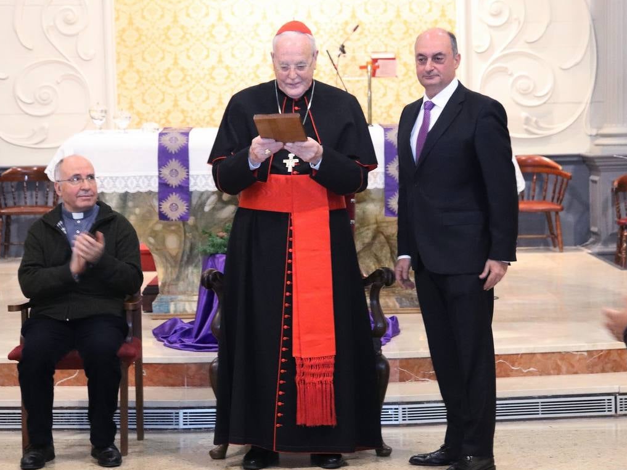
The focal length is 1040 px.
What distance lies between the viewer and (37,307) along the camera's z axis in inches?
185

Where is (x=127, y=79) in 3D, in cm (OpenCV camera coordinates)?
(-174, -146, 972)

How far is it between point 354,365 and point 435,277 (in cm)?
56

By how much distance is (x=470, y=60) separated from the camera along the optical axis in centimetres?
966

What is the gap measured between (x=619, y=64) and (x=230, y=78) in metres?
3.56

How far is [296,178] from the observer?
14.4 ft

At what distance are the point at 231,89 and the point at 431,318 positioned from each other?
5.81m

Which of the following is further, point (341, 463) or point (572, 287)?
point (572, 287)

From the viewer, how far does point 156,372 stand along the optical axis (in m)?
5.55

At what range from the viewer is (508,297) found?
24.2 feet

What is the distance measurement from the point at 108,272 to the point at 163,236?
2258 mm

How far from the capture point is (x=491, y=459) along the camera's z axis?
4327 mm

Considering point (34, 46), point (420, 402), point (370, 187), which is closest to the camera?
point (420, 402)

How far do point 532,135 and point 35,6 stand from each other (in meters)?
4.77

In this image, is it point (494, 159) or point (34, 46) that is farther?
point (34, 46)

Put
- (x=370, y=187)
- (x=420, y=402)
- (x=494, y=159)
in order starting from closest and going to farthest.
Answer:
(x=494, y=159)
(x=420, y=402)
(x=370, y=187)

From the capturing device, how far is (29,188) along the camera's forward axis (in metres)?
9.61

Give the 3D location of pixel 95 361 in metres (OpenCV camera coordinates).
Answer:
(-0.94, 0.55, 4.50)

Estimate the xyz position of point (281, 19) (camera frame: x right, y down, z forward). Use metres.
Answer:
(-0.30, -2.01, 9.67)

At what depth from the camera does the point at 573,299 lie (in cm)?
725

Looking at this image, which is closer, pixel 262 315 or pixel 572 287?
pixel 262 315

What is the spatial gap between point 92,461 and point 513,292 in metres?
3.87

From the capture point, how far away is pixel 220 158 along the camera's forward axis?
441cm
